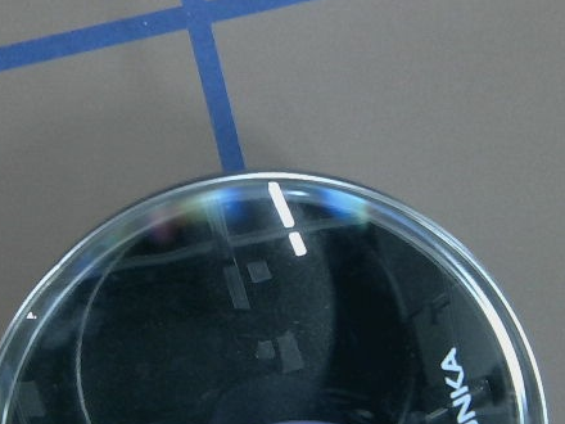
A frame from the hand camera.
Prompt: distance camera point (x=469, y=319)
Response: around 227 mm

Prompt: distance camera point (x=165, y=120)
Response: around 256 mm

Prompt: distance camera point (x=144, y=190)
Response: around 256 mm

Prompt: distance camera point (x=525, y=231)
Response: around 282 mm

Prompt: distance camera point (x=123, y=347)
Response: around 223 mm

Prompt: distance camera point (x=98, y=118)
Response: around 252 mm

